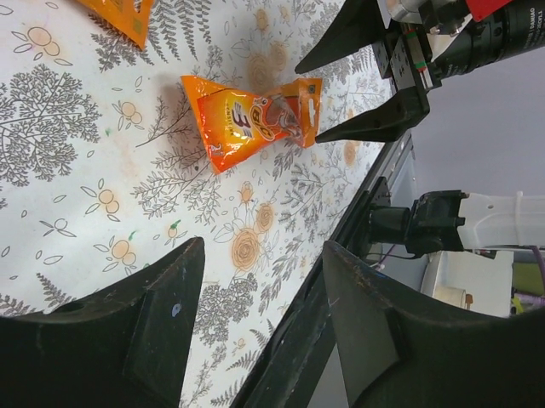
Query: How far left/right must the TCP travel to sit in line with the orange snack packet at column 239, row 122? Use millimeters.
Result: left by 20 millimeters
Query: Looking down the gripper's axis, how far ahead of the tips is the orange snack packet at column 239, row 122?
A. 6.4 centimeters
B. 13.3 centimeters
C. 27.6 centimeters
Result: B
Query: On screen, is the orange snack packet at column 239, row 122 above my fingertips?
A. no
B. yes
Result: B
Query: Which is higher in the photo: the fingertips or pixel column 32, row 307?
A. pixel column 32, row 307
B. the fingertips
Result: B
